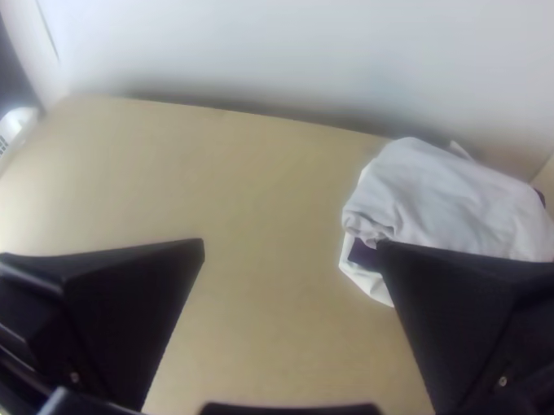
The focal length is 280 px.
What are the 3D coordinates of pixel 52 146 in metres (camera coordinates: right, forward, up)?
(-0.568, 0.522, 0.132)

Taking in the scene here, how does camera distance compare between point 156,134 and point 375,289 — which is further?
point 156,134

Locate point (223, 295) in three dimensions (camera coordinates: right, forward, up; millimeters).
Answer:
(-68, 340, -113)

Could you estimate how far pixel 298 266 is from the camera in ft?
1.17

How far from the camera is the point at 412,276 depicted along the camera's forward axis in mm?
79

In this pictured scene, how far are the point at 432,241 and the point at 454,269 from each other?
0.780 ft

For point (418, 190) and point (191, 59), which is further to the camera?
point (191, 59)

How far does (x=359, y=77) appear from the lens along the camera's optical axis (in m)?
0.57

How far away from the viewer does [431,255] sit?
71mm

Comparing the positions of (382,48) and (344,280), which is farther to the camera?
(382,48)

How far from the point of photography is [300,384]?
0.908 feet

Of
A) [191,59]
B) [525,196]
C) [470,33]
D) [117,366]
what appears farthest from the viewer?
[191,59]

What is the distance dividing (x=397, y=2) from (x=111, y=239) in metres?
0.66

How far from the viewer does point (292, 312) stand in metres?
0.33

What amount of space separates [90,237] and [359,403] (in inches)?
17.99

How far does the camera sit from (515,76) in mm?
396

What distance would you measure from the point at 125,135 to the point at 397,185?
51.9 cm

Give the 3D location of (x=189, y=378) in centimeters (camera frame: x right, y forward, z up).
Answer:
(-10.7, 28.2, -21.1)

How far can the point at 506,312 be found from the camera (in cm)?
4.0

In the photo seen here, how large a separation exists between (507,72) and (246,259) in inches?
25.52

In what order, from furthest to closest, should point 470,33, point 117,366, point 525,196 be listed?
1. point 470,33
2. point 525,196
3. point 117,366

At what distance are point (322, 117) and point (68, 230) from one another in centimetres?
65.4

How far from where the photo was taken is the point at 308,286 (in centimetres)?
34.1
